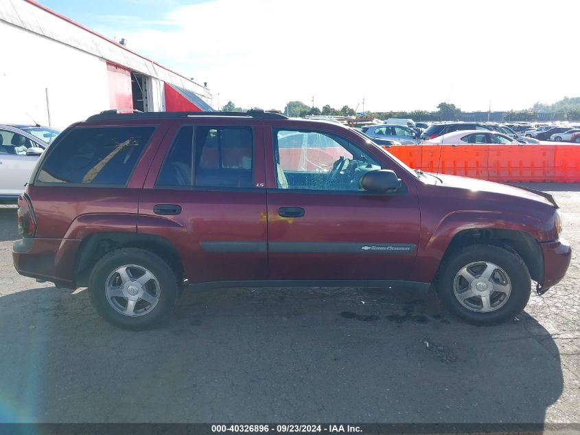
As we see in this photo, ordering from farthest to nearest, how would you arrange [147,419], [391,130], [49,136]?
[391,130]
[49,136]
[147,419]

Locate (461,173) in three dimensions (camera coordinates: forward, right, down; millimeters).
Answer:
(12602, 4599, -1177)

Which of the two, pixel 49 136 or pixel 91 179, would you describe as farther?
pixel 49 136

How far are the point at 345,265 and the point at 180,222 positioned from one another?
1454mm

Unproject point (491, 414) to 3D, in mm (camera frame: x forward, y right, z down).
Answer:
(2986, 1277, 1247)

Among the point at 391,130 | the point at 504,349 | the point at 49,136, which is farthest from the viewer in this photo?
the point at 391,130

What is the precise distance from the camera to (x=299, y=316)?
445 centimetres

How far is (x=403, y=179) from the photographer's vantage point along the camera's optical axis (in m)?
4.07

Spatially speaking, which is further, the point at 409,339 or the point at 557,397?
the point at 409,339

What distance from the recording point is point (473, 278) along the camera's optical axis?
4152 millimetres

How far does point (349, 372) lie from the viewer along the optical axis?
136 inches

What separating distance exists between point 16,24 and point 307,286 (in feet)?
47.2

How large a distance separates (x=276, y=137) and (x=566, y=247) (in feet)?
9.03

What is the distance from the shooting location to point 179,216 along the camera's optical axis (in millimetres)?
3941

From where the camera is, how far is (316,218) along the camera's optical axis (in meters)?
3.93

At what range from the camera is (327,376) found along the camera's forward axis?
11.2 feet

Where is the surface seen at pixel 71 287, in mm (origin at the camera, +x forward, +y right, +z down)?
(4184, -1948, 623)

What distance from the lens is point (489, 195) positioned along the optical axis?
4.09 metres

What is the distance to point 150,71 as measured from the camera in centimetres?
2938

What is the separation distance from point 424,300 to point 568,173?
1015 centimetres

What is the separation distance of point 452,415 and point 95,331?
299 centimetres

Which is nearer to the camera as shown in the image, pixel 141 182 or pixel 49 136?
pixel 141 182

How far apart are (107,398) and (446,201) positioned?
3021 mm
